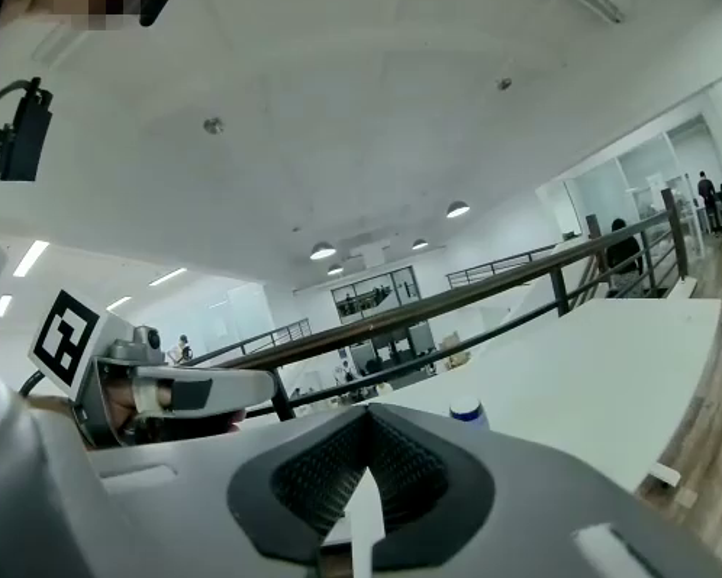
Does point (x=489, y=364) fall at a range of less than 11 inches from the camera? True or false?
false

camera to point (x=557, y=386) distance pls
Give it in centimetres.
37.6 centimetres

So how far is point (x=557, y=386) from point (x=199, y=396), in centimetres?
64.4 centimetres

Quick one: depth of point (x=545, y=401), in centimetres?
35.2 centimetres

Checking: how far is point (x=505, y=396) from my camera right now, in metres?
0.438 metres

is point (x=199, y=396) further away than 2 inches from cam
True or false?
true

